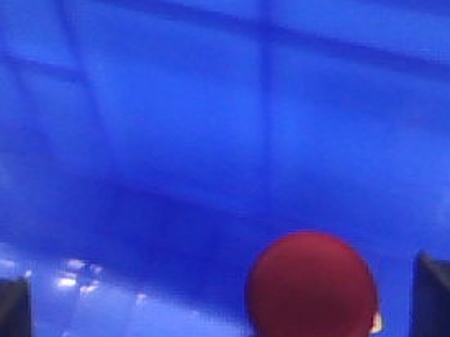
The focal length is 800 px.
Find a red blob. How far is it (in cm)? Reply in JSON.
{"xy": [313, 305], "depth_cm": 22.6}
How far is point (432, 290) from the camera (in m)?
0.105
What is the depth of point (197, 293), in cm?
30.3
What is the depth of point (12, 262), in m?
0.313
